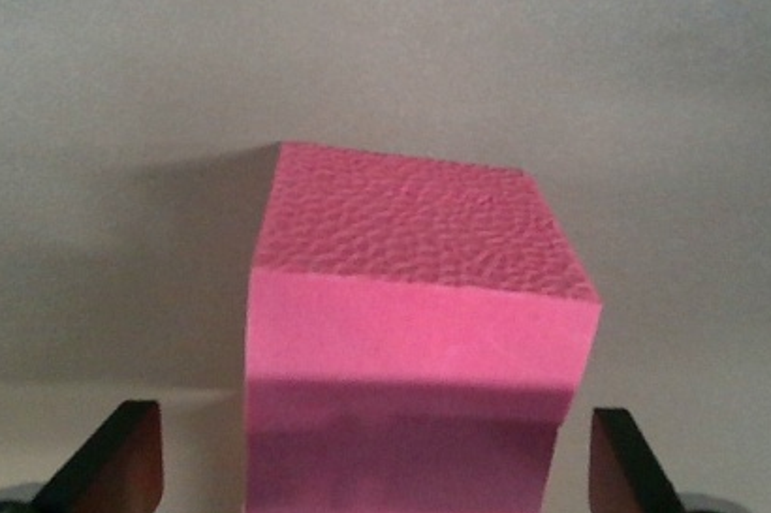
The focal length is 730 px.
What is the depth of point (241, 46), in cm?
15.8
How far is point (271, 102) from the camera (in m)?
0.164
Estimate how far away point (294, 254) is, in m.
0.123
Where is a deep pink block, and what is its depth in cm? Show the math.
Pixel: (427, 307)
Edges: (248, 342), (583, 367)
Apparent size = √((583 - 248)² + (367 - 342)²) = 336 px
Physical size ≈ 5.9 cm
Distance from the camera = focal length × physical size / apparent size = 730 × 5.9 / 336 = 12.8 cm
